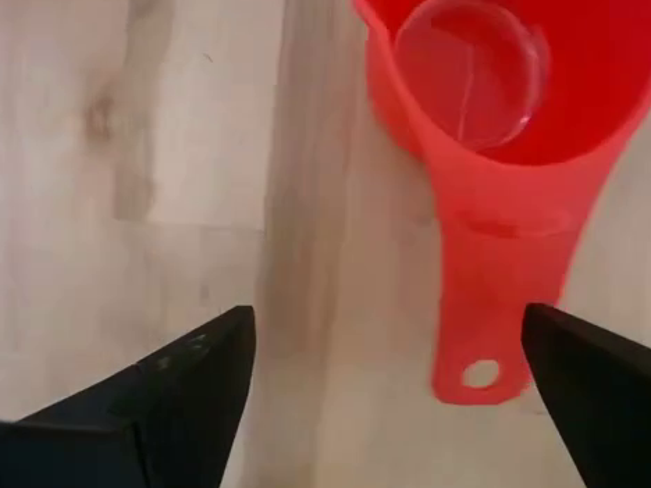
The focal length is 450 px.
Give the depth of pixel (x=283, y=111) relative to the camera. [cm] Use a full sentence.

From where the picture was taken, pixel (x=283, y=111) is about 14.4 centimeters away.

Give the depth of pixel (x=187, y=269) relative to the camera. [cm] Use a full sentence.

From where the picture was taken, pixel (x=187, y=269) is about 14.4 centimeters away.

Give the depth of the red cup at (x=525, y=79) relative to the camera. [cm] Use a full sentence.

From where the picture was taken, the red cup at (x=525, y=79) is about 12.4 centimeters away.

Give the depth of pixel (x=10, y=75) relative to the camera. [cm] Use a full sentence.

From where the picture was taken, pixel (x=10, y=75) is about 13.7 centimeters away.

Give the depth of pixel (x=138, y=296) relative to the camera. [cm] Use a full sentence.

From where the picture was taken, pixel (x=138, y=296) is about 14.3 centimeters away.

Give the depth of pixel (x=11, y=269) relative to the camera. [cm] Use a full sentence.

From where the picture was taken, pixel (x=11, y=269) is about 14.0 centimeters away.

